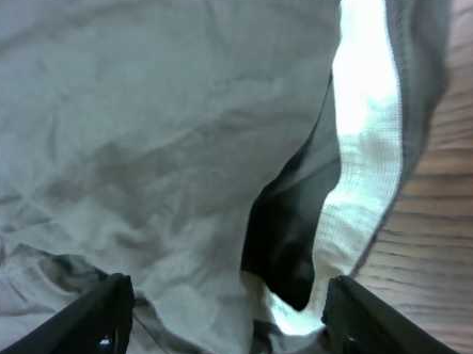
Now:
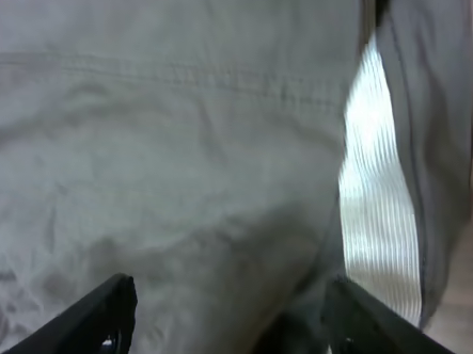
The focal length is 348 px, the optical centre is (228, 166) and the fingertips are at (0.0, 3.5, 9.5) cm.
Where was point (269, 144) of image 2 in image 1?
[270, 34]
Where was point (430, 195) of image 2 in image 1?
[416, 63]
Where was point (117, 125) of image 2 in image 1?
[122, 24]
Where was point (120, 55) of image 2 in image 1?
out of view
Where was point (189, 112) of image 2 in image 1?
[194, 5]
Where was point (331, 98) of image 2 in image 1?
out of view
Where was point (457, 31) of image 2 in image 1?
out of view
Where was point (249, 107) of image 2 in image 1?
out of view
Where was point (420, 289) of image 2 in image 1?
[400, 153]
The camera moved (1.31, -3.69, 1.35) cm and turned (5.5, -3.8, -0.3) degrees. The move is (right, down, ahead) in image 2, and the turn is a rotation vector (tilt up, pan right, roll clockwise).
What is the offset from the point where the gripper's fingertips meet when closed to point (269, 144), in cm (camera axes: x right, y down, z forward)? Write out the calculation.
Same point in image 1: (270, 34)
Lens distortion: small
Without the rotation = (270, 34) rotated by (-5.5, 3.8, 0.3) degrees = (293, 70)
Disparity in y = 70 - 144 = -74 px
Pixels from centre = 70 - 166 = -96 px
Depth = (focal length × move down - pixels from centre × move ahead) / disparity = (348 × (-3.69) - (-96) × 1.35) / (-74) = (-1284.12 - (-129.6)) / (-74) = -1154.52 / (-74) = 15.6 cm
Right of the camera = (x - centre x) × depth / focal length = (269 - 228) × 15.6 / 348 = 1.8 cm
Down from the camera = (y - centre y) × depth / focal length = (144 - 166) × 15.6 / 348 = -1.0 cm
From the fingertips = (right, down, depth) - fingertips = (1.8, -1.0, 15.6) - (0.0, 3.5, 9.5) = (1.8, -4.5, 6.1) cm
Between the fingers? no
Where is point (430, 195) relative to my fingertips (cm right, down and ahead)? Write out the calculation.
Same point in image 1: (416, 63)
Lens distortion: small
Without the rotation = (416, 63) rotated by (-5.5, 3.8, 0.3) degrees = (442, 96)
Disparity in y = 96 - 195 = -99 px
Pixels from centre = 96 - 166 = -70 px
Depth = (focal length × move down - pixels from centre × move ahead) / disparity = (348 × (-3.69) - (-70) × 1.35) / (-99) = (-1284.12 - (-94.5)) / (-99) = -1189.62 / (-99) = 12.0 cm
Right of the camera = (x - centre x) × depth / focal length = (430 - 228) × 12.0 / 348 = 7.0 cm
Down from the camera = (y - centre y) × depth / focal length = (195 - 166) × 12.0 / 348 = 1.0 cm
From the fingertips = (right, down, depth) - fingertips = (7.0, 1.0, 12.0) - (0.0, 3.5, 9.5) = (7.0, -2.5, 2.5) cm
Between the fingers? no
